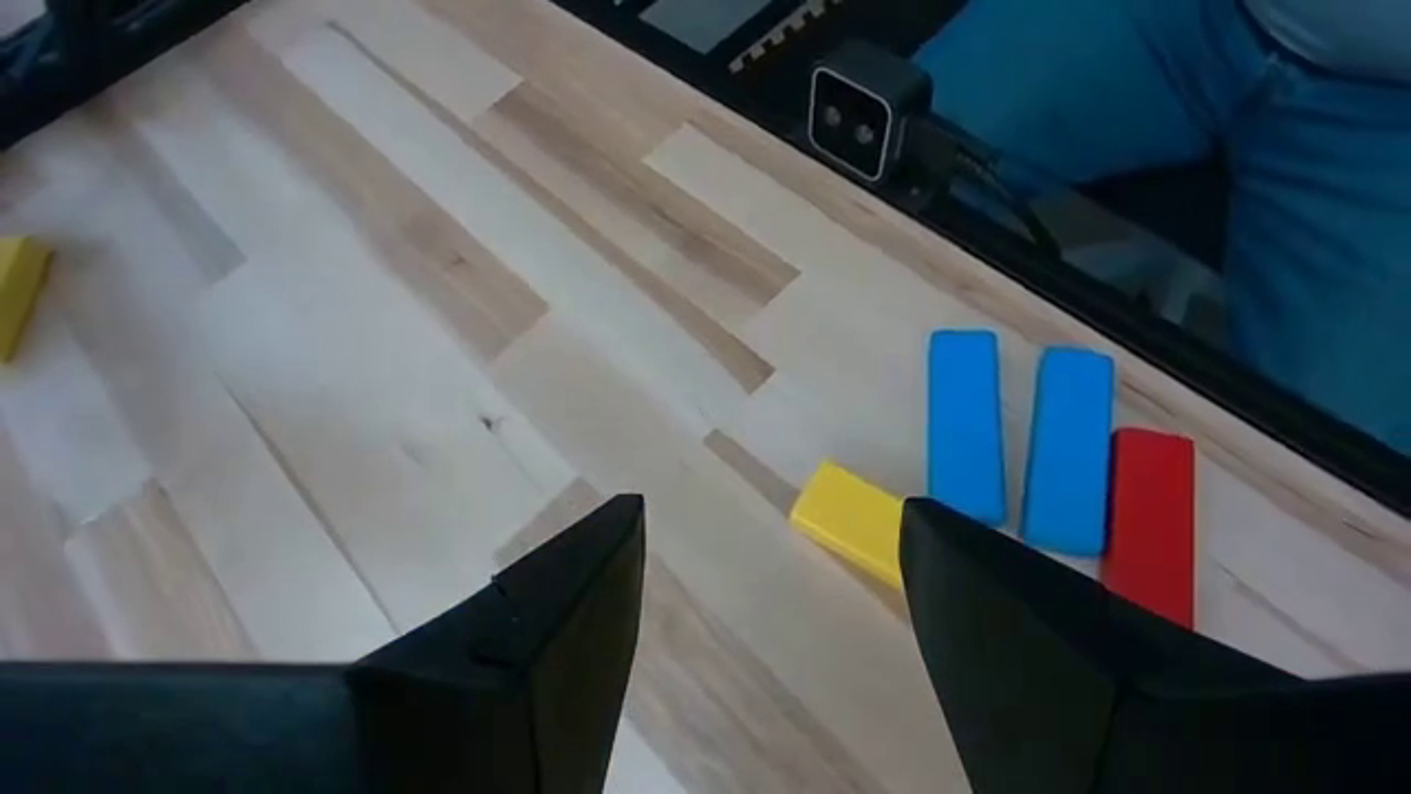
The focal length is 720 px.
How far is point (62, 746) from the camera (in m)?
0.04
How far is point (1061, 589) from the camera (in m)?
0.07
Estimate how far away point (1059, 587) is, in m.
0.07
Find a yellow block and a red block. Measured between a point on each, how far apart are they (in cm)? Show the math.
Yellow block: pixel (849, 519), depth ≈ 24.8 cm
Red block: pixel (1149, 526), depth ≈ 23.3 cm
Offset in the image plane ≈ 9.6 cm
Depth offset = 24.8 − 23.3 = 1.5 cm
Straight-line distance = √(offset in the image plane² + depth offset²) = √(9.6² + 1.5²) = 9.7 cm
